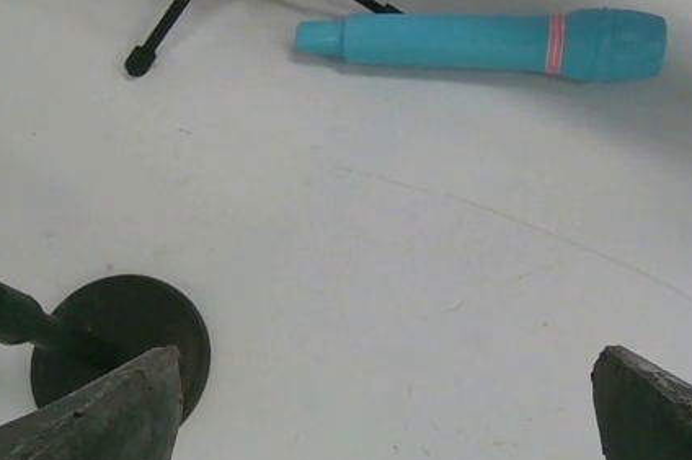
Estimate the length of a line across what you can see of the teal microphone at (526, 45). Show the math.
True size: about 23.4 cm
Edges: (296, 45), (665, 45)
Size in the image = 665 - 296 = 369 px
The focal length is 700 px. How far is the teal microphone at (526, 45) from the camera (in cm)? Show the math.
Depth = focal length * true size / size in the image = 700 * 23.4 / 369 = 44.4 cm
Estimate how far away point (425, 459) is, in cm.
39.8
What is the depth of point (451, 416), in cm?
40.3
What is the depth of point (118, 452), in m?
0.114
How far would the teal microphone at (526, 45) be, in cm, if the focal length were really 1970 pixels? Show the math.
Depth = focal length * true size / size in the image = 1970 * 23.4 / 369 = 124.9 cm
